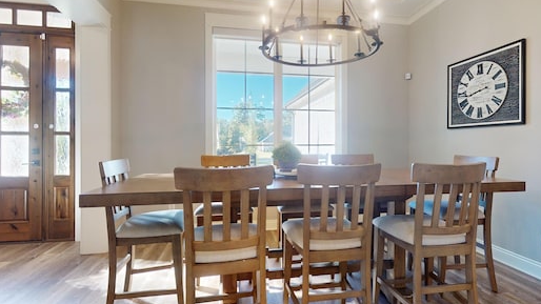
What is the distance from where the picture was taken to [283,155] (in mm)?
2200

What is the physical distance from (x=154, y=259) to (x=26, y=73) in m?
2.44

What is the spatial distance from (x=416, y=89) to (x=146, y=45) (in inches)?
130

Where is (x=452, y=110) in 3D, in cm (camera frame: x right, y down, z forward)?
(198, -45, 318)

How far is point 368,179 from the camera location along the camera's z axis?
1.51m

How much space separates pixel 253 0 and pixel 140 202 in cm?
286

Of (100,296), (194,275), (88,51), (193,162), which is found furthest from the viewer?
(193,162)

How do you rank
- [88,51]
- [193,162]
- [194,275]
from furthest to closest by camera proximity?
1. [193,162]
2. [88,51]
3. [194,275]

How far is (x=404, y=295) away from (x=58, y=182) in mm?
3527

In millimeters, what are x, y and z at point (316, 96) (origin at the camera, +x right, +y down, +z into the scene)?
(604, -730, 3891)

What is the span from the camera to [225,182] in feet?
4.52

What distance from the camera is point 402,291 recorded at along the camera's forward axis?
2.01m

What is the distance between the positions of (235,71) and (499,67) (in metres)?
2.73

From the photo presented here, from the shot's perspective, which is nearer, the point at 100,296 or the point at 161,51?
the point at 100,296

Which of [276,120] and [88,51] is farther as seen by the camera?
[276,120]

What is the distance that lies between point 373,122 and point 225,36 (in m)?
2.15

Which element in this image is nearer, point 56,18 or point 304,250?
point 304,250

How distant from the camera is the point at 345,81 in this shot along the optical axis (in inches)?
150

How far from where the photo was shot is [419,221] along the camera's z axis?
1563 millimetres

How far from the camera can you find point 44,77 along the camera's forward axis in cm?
333

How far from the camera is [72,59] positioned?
3363mm

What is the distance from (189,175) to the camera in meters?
1.36

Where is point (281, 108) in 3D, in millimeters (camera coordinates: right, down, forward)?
(146, -544, 3763)
